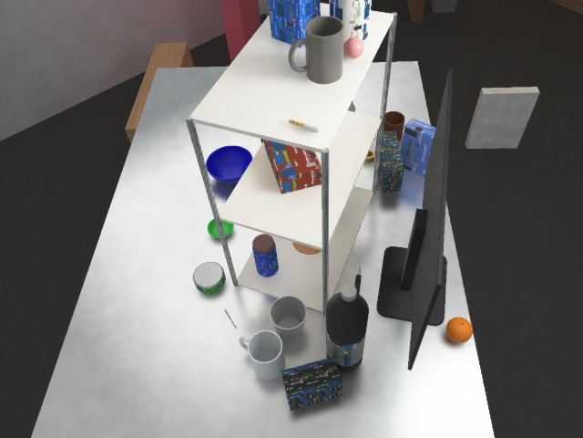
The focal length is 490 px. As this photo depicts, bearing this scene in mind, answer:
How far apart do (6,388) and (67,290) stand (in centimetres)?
49.5

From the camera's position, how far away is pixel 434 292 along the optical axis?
789 mm

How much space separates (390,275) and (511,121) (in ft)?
5.87

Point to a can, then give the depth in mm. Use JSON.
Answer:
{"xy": [209, 277], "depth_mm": 1318}

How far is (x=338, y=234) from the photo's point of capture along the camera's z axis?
141.3cm

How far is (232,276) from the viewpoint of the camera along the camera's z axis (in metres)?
1.29

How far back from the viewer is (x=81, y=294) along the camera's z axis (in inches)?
53.16

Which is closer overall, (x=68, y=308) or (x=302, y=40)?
(x=302, y=40)

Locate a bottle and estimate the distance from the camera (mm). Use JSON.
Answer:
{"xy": [346, 328], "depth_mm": 990}

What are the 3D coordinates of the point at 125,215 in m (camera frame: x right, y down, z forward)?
(-0.512, -0.010, 1.516)

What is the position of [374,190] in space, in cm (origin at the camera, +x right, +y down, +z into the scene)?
(25.3, -8.7, 149.5)

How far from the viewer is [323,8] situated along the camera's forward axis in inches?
42.83

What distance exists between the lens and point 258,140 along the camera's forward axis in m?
1.69

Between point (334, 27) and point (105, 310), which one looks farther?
point (105, 310)

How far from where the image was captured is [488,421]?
3.571ft

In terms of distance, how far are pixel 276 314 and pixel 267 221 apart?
0.890 feet

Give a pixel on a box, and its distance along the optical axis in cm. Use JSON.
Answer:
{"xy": [293, 166], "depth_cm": 111.8}

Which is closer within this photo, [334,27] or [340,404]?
[334,27]

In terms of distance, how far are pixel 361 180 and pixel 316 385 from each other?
27.44 inches

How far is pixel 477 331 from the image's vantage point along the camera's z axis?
7.103ft

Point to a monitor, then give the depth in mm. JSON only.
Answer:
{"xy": [422, 248], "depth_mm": 1126}
